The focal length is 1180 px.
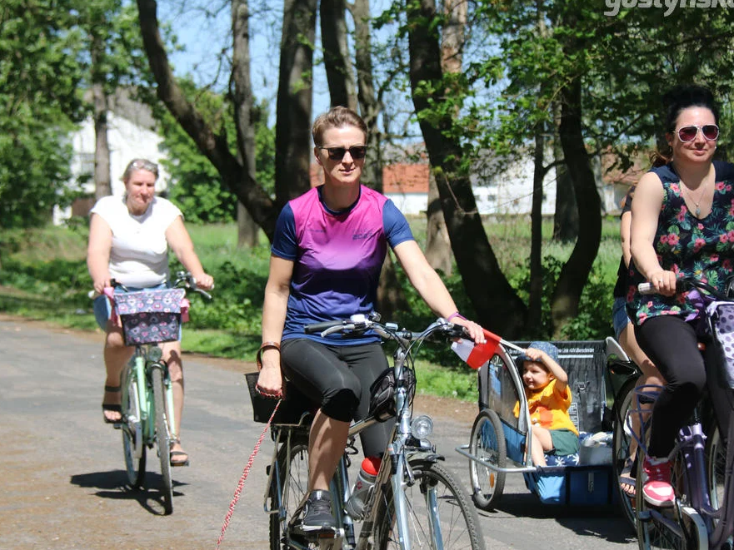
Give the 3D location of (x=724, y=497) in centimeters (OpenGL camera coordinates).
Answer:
(138, -86, -457)

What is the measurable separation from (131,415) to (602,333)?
801cm

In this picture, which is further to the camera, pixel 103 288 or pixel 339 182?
pixel 103 288

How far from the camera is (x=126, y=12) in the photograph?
3019 centimetres

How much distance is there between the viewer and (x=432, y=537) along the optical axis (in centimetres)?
405

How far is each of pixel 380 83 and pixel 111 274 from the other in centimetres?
951

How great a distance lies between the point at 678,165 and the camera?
16.8ft

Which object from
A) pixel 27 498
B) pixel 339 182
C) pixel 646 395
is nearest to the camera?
pixel 339 182

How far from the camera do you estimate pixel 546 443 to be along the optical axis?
692 cm

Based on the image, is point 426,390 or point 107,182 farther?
point 107,182

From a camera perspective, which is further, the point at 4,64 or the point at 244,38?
the point at 4,64

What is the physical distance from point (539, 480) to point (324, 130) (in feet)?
9.60

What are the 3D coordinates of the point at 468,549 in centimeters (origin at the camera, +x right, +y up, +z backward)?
(34, -92, -396)

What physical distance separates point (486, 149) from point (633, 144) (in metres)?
1.47

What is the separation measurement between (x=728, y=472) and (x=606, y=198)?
1696 centimetres

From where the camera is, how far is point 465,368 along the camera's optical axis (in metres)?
14.1

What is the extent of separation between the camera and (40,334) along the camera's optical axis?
727 inches

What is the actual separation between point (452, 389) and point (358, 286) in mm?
7716

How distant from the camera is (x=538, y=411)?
713 cm

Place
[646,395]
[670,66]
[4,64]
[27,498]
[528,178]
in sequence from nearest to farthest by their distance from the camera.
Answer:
1. [646,395]
2. [27,498]
3. [670,66]
4. [528,178]
5. [4,64]

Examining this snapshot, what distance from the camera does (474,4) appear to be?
517 inches

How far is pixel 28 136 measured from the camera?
96.7ft

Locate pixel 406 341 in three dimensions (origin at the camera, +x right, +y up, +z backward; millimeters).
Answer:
(145, -241, -4263)
